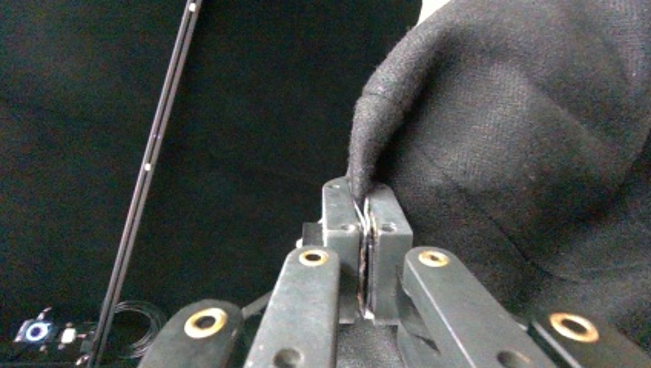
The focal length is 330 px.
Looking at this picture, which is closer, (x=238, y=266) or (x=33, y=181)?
(x=33, y=181)

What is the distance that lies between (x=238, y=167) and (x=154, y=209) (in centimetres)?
32.0

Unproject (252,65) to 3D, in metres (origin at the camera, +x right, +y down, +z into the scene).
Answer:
(-0.246, -0.405, 1.137)

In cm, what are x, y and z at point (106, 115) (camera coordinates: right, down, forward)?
(-66.2, -20.7, 100.6)

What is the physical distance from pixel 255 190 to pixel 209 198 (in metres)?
0.169

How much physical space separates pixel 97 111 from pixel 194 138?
0.929 ft

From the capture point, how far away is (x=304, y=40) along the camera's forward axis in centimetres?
117.8

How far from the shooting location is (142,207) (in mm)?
1076

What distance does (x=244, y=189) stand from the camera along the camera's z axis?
125.3cm

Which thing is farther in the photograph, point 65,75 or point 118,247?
point 118,247

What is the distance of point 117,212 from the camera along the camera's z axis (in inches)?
43.22

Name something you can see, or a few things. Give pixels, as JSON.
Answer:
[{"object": "black hat", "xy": [522, 131]}]

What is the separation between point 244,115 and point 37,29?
1.944ft

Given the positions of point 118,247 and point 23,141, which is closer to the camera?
point 23,141

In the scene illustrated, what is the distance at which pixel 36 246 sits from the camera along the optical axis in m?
1.041

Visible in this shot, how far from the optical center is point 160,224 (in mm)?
1174

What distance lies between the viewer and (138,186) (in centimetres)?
105.4

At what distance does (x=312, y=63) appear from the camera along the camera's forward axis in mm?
1211
